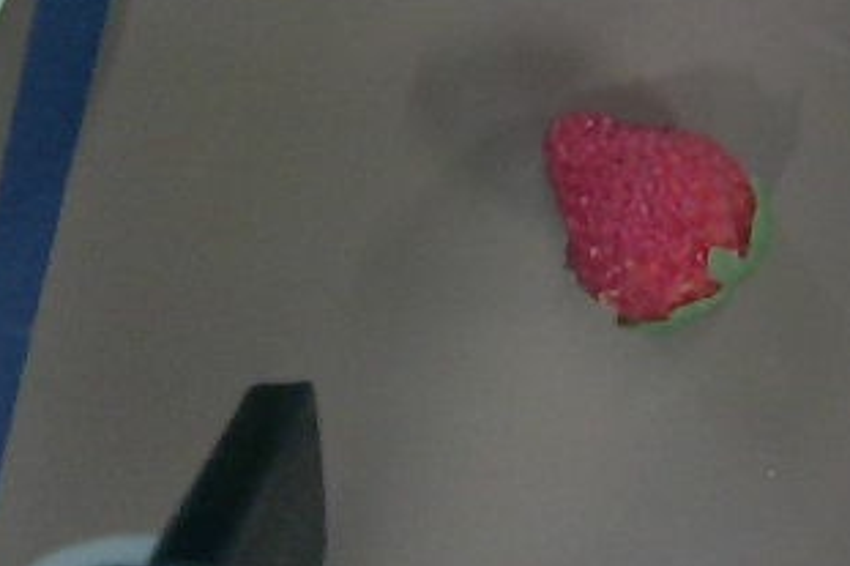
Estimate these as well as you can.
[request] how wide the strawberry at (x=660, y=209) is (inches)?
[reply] 1.2 in
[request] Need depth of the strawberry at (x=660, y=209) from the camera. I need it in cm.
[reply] 19.4 cm
